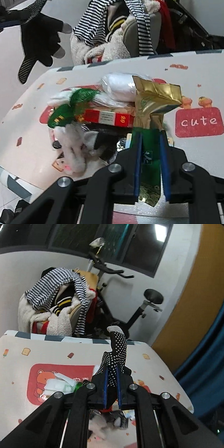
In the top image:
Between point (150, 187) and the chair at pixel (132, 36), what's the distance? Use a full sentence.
Between point (150, 187) and the chair at pixel (132, 36), the distance is 74.5 centimetres.
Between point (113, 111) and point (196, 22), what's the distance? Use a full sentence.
Between point (113, 111) and point (196, 22), the distance is 98.8 centimetres.
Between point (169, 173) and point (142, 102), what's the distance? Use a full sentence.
Between point (169, 173) and point (142, 102), the distance is 6.3 centimetres.
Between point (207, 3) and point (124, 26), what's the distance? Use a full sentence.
Between point (207, 3) and point (124, 26), the distance is 80.9 centimetres.
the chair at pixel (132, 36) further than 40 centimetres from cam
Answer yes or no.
Yes
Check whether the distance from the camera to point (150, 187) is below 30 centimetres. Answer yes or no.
Yes
